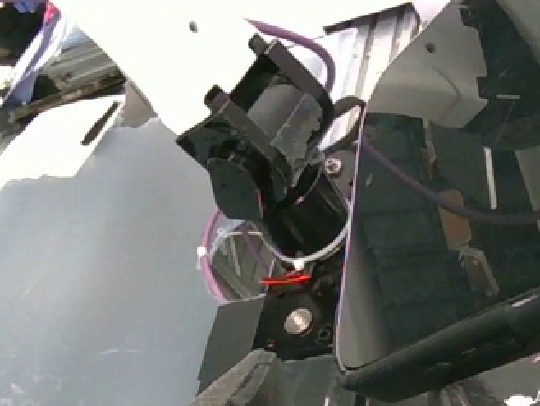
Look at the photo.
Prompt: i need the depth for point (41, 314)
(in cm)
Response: Depth: 65.2 cm.

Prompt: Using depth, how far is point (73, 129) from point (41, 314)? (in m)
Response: Close to 0.292 m.

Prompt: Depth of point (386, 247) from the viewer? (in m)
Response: It's 0.129 m away.

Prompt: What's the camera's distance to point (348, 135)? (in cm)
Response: Approximately 57.9 cm.

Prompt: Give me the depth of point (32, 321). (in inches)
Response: I'd estimate 25.7 in.

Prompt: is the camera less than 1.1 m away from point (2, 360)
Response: yes

